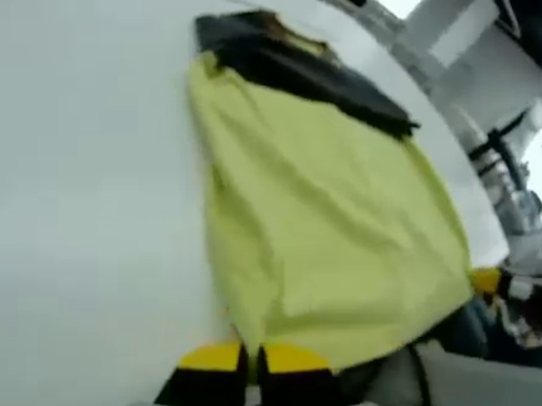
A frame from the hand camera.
Input: Where along the depth axis is the surface at [71, 175], counting from the camera? Give it in millimetres.
Output: About 119 millimetres.
Input: Camera distance of the surface at [255, 303]? Give it in millimetres.
Output: About 126 millimetres.
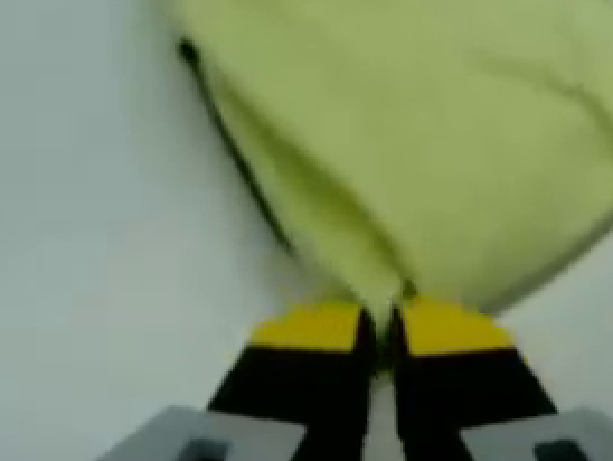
Input: Where along the depth axis is the surface at [356, 14], counting from the camera? Give it in millimetres.
Output: About 198 millimetres.
Input: Camera distance of the surface at [70, 1]? Give it in millimetres.
Output: About 184 millimetres.
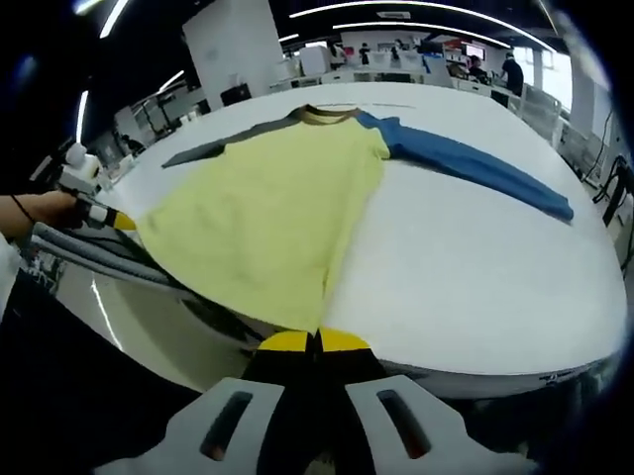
Input: Where along the depth axis is the surface at [374, 360], counting from the camera? Give it in millimetres.
Output: About 75 millimetres.
Input: Camera distance of the surface at [483, 202]? Give it in millimetres.
Output: About 163 millimetres.
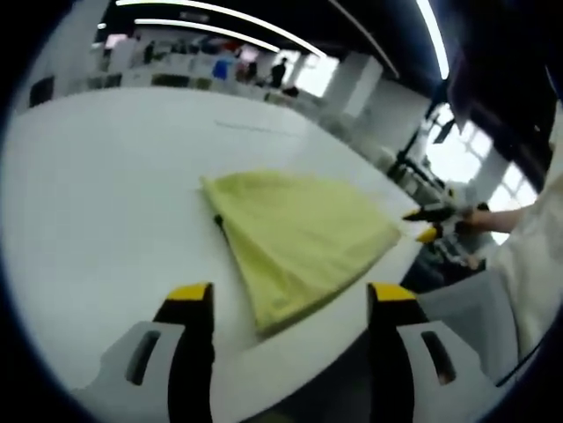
Input: Where along the depth axis is the surface at [318, 301], counting from the camera? Give it in millimetres.
Output: About 189 millimetres.
Input: Camera distance of the surface at [392, 141]? Give it in millimetres.
Output: About 4325 millimetres.
